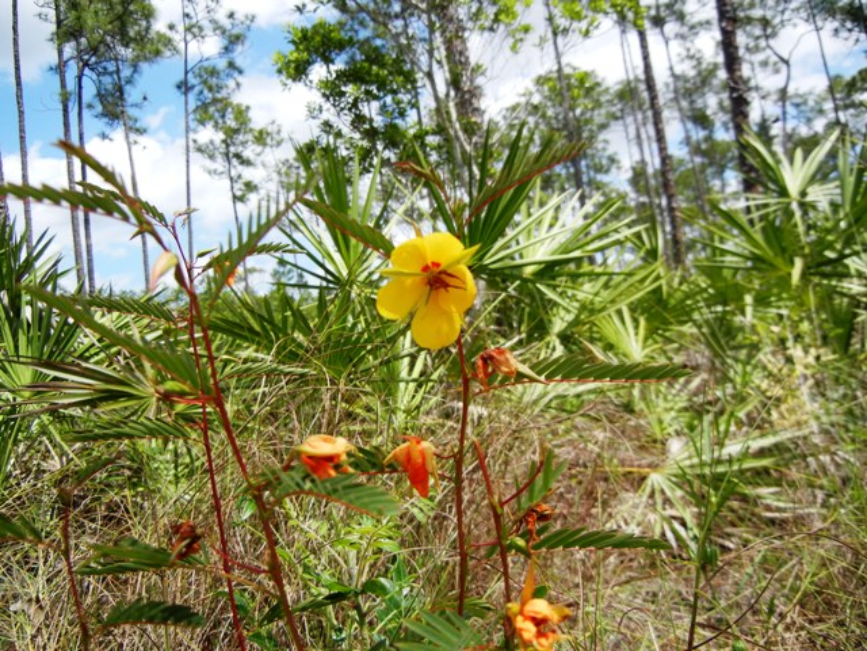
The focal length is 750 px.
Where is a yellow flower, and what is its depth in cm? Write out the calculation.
Position in the image: (430, 288)
Edges: (426, 347), (432, 233)
Size in the image = √((432 − 426)² + (347 − 233)²) = 114 px
Physical size ≈ 3.9 cm
Distance = focal length × physical size ÷ size in the image = 750 × 3.9 ÷ 114 = 25.7 cm
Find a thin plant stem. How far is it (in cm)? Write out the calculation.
Position in the image: (458, 478)
Edges: (461, 334), (461, 613)
Size in the image = 613 − 334 = 279 px
Physical size ≈ 9.3 cm
Distance = focal length × physical size ÷ size in the image = 750 × 9.3 ÷ 279 = 25.0 cm
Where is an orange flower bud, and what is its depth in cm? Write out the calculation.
Position in the image: (416, 463)
Edges: (404, 437), (428, 492)
Size in the image = √((428 − 404)² + (492 − 437)²) = 60 px
Physical size ≈ 1.9 cm
Distance = focal length × physical size ÷ size in the image = 750 × 1.9 ÷ 60 = 23.8 cm
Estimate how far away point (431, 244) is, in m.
0.255
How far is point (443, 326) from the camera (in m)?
0.257
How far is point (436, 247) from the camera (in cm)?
25.5
